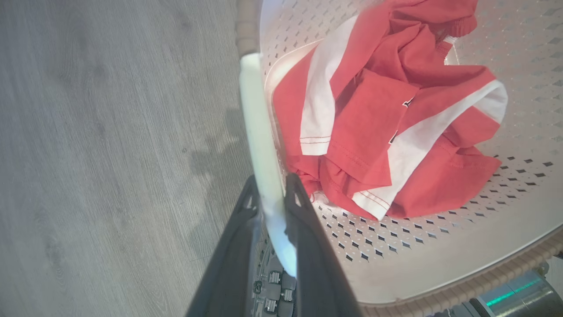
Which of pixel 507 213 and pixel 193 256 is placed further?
pixel 193 256

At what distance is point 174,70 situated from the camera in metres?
0.43

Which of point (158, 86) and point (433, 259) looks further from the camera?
point (158, 86)

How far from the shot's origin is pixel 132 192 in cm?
43.4

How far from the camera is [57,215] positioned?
0.43 meters

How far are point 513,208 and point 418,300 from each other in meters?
0.13

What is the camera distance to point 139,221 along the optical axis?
1.439ft

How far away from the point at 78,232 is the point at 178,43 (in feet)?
1.46

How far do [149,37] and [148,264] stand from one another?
47.0 cm

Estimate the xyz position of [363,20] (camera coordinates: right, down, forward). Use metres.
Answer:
(0.071, -0.114, 0.183)

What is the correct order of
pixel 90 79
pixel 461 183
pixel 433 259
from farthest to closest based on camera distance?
pixel 90 79, pixel 461 183, pixel 433 259

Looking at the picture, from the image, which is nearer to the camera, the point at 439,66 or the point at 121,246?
the point at 439,66

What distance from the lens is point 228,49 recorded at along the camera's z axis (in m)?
0.43

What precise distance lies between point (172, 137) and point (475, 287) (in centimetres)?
47.3

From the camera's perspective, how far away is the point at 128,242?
1.444 ft

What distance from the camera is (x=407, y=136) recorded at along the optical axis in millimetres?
185

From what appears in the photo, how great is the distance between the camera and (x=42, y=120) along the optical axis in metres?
0.42

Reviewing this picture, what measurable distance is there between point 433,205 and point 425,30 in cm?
15.8

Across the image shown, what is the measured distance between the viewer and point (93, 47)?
0.42m

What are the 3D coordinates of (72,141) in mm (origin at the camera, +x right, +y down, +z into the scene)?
(-424, -22, 423)

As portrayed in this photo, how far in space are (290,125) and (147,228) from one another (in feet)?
1.37

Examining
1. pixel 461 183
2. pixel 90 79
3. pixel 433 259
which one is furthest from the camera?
pixel 90 79

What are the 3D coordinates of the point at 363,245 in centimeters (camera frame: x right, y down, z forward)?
(7.3, 8.3, 18.9)
